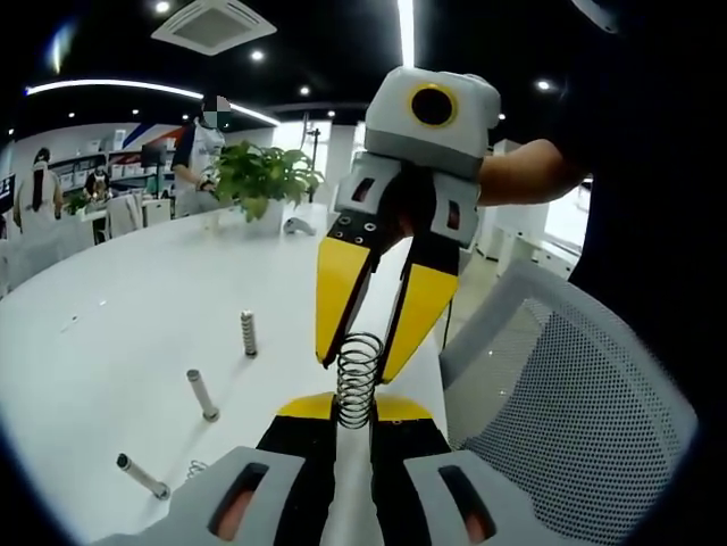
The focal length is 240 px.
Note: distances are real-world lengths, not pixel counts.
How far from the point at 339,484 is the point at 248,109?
528.7 cm

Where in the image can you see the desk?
(114,295)

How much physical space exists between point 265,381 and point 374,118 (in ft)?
0.818

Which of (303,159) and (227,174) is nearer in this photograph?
(227,174)

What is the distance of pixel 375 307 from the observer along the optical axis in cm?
40.3

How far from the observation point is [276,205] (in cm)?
74.4

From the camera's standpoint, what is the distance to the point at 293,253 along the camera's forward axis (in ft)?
2.045

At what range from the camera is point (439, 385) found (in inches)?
9.78

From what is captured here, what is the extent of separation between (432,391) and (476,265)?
13.906 feet

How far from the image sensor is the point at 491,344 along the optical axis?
0.831 ft

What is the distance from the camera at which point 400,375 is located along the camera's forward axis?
10.18 inches

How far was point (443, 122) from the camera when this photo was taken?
0.110 m

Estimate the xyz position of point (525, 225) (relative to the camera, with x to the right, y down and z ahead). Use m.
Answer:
(3.162, -1.065, 3.715)

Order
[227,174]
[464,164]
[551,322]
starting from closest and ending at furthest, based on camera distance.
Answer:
[464,164]
[551,322]
[227,174]

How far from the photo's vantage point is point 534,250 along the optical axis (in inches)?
102.62

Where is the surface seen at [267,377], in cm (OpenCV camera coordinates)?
(-9.8, 10.1, 22.7)

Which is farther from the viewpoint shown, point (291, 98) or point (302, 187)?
point (291, 98)

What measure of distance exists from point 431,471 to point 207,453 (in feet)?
0.609
